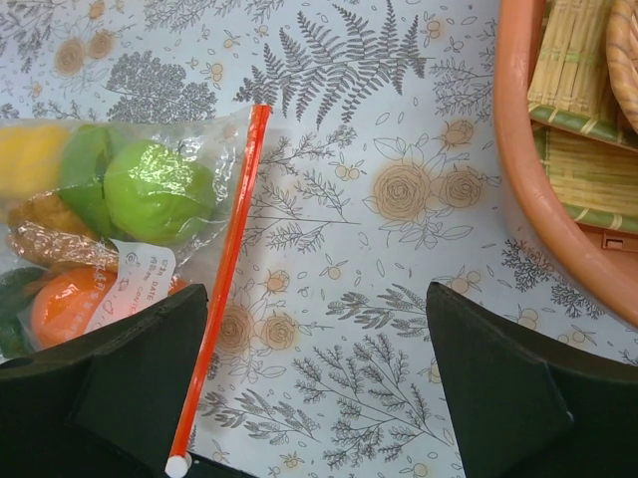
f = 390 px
I'm aiming for the bright green ball at (158, 191): left or right from here? left
Give the along-axis distance from the fingertip plane to the bright green ball at (158, 191). [mm] Just the number. 114
